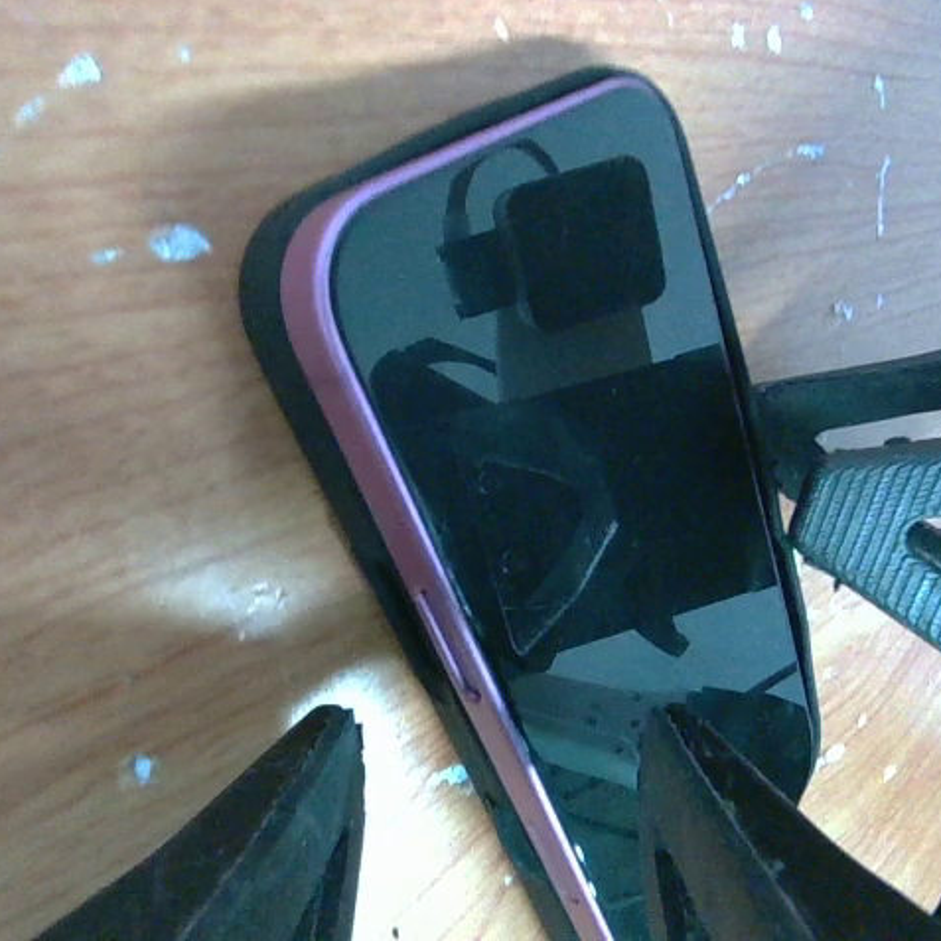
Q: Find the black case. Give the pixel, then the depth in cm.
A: (271,330), 8.6 cm
